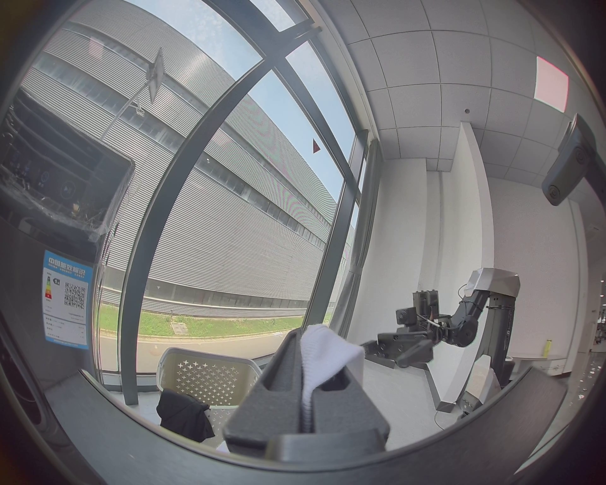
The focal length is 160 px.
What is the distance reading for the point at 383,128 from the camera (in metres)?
1.86

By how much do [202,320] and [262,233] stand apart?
591mm

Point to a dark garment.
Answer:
(182,413)

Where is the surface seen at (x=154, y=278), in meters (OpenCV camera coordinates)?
(-0.592, 0.141, 0.507)

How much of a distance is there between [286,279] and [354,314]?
1187 mm

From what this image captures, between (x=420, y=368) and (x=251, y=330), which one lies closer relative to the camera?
(x=251, y=330)

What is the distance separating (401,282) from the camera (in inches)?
69.49

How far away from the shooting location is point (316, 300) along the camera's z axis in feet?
5.07

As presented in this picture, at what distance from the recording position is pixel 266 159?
0.94 metres

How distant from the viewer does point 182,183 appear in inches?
18.78

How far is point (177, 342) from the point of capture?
547 mm

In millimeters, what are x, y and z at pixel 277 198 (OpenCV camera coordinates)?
(-167, -291, 1056)

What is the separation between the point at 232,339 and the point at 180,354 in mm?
389

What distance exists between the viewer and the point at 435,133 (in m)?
1.56

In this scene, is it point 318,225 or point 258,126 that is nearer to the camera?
point 258,126

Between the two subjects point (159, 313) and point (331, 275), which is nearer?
point (159, 313)

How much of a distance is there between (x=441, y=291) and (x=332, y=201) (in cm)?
180.3

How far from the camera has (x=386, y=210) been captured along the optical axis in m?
2.12
